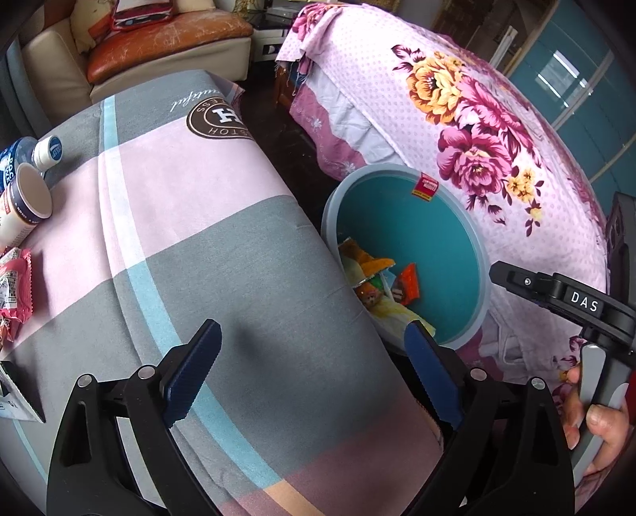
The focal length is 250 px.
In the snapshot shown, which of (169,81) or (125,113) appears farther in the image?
(169,81)

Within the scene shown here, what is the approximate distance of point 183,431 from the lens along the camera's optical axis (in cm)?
9.7

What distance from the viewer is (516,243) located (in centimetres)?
27.2

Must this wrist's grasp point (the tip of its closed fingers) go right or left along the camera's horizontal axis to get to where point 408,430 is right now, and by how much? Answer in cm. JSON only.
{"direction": "right", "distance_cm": 6.5}

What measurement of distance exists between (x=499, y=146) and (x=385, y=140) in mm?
221

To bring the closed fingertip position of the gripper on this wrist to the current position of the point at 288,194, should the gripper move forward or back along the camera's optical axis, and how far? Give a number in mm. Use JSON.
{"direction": "forward", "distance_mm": 47}

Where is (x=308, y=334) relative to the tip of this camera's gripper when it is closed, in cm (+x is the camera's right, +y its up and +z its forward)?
(-0.1, -0.9, 0.6)

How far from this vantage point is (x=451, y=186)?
1.122ft

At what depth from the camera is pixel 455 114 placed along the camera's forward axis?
277mm

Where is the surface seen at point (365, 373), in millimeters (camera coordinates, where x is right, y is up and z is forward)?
(33, -70, 134)

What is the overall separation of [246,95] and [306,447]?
1290mm

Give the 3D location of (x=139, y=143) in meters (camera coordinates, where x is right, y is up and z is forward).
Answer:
(-0.155, 0.104, 0.162)

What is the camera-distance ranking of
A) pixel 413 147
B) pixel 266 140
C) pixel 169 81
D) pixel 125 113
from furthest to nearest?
pixel 266 140
pixel 413 147
pixel 169 81
pixel 125 113

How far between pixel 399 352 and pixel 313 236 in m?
0.14

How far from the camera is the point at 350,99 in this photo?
40.9 cm

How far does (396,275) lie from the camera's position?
1.404 feet

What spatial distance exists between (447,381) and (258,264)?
0.12m

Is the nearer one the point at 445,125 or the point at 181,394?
the point at 181,394

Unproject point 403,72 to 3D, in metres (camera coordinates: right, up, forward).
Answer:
(0.154, 0.309, 0.299)

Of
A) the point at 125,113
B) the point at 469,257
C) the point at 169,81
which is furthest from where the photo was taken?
the point at 469,257

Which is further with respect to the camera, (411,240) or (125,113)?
(411,240)

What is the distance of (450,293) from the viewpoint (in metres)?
0.32

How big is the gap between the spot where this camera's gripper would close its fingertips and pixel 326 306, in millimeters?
18

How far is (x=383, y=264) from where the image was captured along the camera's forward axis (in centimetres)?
34.4

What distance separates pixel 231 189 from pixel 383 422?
0.19 metres

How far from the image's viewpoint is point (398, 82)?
12.34 inches

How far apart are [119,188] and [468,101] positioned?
1.454ft
